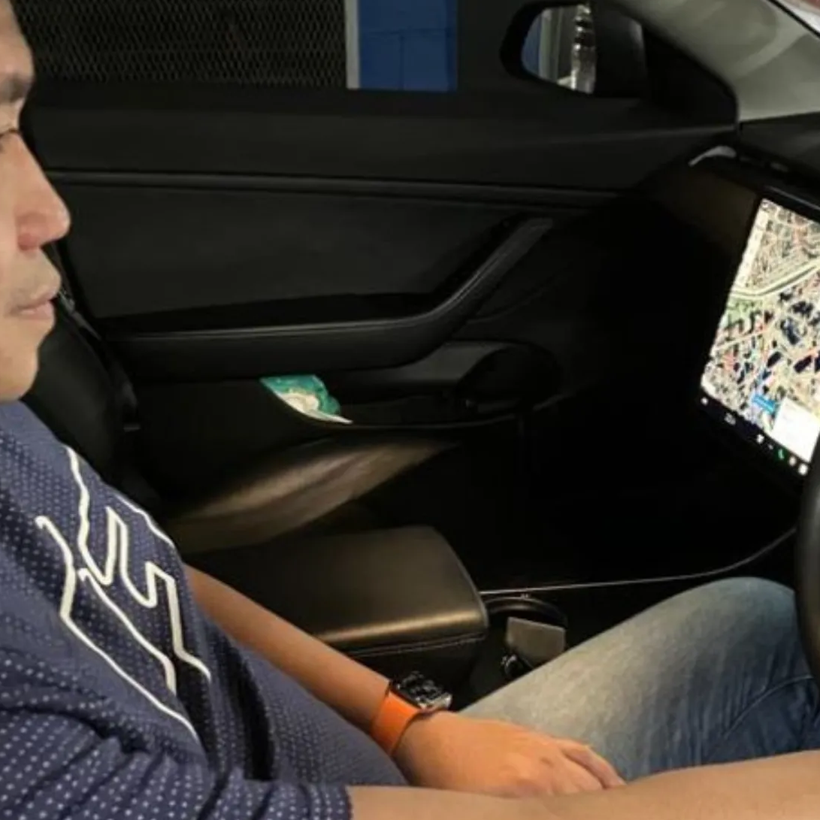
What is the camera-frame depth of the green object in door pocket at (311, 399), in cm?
218.7
